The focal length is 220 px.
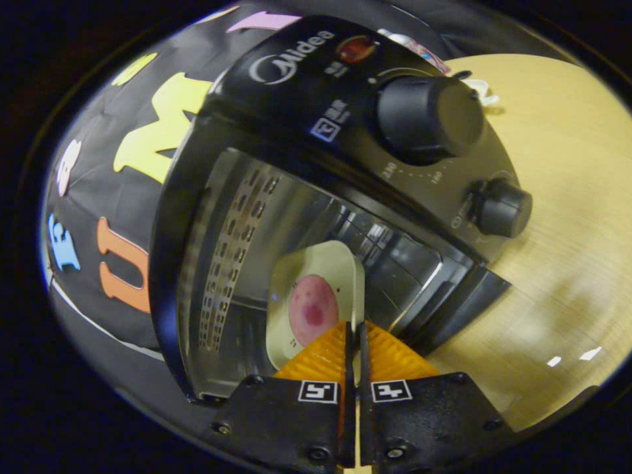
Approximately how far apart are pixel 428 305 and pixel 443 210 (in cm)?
9.5

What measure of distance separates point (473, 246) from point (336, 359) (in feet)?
0.328

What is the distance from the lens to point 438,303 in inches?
5.08

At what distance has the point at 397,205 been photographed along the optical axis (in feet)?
0.243

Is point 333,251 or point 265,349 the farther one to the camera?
point 265,349

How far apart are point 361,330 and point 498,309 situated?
11.0 cm

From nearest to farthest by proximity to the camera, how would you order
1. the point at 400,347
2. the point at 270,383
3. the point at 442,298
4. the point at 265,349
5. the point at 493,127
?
the point at 270,383 < the point at 400,347 < the point at 442,298 < the point at 493,127 < the point at 265,349

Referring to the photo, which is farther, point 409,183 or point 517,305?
point 517,305

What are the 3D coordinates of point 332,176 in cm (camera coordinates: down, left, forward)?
(-2.3, -0.5, 6.7)

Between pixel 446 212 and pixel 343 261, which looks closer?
pixel 446 212

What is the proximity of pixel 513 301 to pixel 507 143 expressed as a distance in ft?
0.617

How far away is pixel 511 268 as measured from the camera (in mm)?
110

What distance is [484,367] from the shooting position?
0.301 feet

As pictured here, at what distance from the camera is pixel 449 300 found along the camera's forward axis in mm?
127

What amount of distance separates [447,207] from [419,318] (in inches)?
4.12

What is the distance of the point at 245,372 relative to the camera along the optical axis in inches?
8.53

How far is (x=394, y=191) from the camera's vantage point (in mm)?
69

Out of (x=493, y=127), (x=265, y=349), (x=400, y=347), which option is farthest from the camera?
(x=265, y=349)

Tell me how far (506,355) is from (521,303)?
47 mm

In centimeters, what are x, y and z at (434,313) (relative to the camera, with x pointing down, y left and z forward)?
(6.6, -8.6, 13.1)

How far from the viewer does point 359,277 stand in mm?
148

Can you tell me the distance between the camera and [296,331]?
20.8 centimetres

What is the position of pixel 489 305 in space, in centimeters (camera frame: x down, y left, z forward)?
(5.3, -11.4, 10.0)
